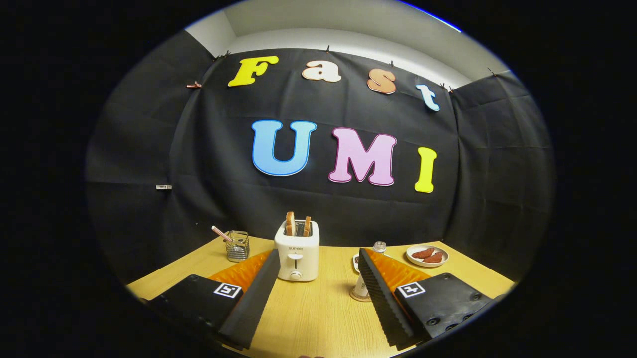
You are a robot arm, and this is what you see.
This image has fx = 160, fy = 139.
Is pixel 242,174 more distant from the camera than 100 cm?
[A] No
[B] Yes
A
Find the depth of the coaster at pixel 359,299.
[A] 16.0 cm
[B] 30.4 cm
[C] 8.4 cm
B
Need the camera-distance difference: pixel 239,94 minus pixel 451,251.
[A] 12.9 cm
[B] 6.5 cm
A
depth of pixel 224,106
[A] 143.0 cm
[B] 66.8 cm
B
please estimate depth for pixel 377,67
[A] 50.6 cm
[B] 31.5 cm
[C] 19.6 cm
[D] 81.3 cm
D
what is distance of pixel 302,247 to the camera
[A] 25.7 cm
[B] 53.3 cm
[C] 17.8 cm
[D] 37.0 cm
D
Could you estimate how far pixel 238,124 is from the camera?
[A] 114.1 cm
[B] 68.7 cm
B
